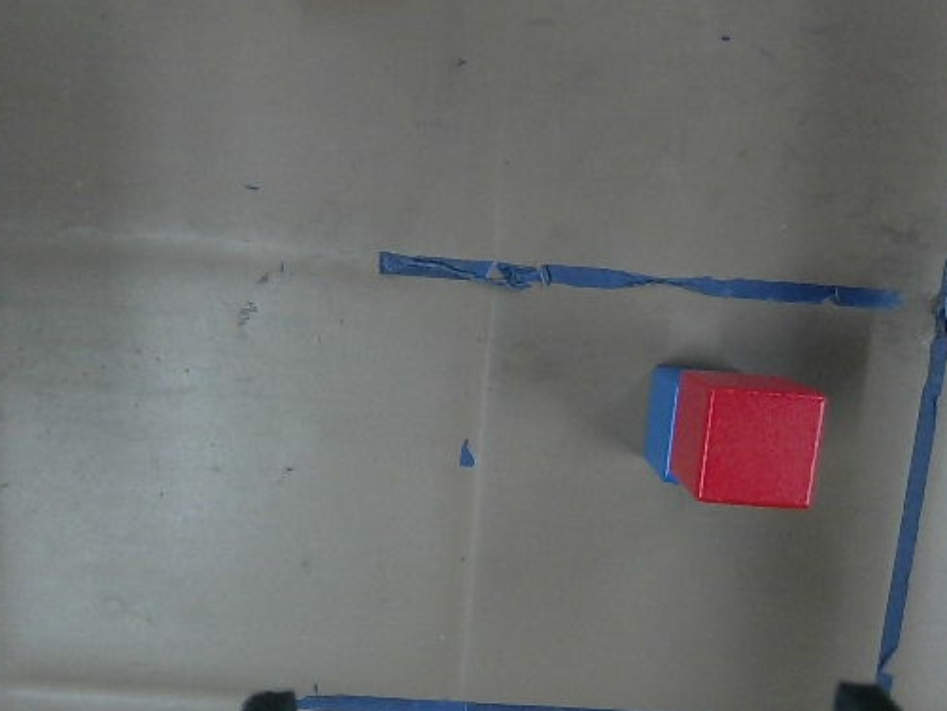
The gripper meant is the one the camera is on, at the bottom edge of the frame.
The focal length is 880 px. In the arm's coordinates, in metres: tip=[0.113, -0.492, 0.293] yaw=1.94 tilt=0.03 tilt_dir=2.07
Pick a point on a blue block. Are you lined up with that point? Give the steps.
Blue block: pixel (666, 381)
Where the gripper would land: (501, 441)
Error right in the picture ≈ 0.080 m
Error up in the picture ≈ 0.032 m
Picture right, in the arm's axes = (cos(yaw), sin(yaw)) = (cos(1.94), sin(1.94)) = (-0.361, 0.933)
Picture up, in the arm's axes = (-sin(yaw), cos(yaw)) = (-0.933, -0.361)
Move = error right × picture right + error up × picture up = 0.080 × (-0.361, 0.933) + 0.032 × (-0.933, -0.361) = (-0.059, 0.063) m
New position = tip + move = (0.113, -0.492) + (-0.059, 0.063) = (0.054, -0.429) m
Length of the move = √((-0.059)² + 0.063²) = 0.086 m
Lined up (within 0.02 m)? 0.086 ≥ 0.02, so no
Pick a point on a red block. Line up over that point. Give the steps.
Red block: pixel (749, 430)
Where the gripper would land: (501, 441)
Error right in the picture ≈ 0.100 m
Error up in the picture ≈ 0.017 m
Picture right, in the arm's axes = (cos(yaw), sin(yaw)) = (cos(1.94), sin(1.94)) = (-0.361, 0.933)
Picture up, in the arm's axes = (-sin(yaw), cos(yaw)) = (-0.933, -0.361)
Move = error right × picture right + error up × picture up = 0.100 × (-0.361, 0.933) + 0.017 × (-0.933, -0.361) = (-0.052, 0.087) m
New position = tip + move = (0.113, -0.492) + (-0.052, 0.087) = (0.061, -0.405) m
Length of the move = √((-0.052)² + 0.087²) = 0.101 m
Lined up to begin with (within 0.02 m)? 0.101 ≥ 0.02, so no
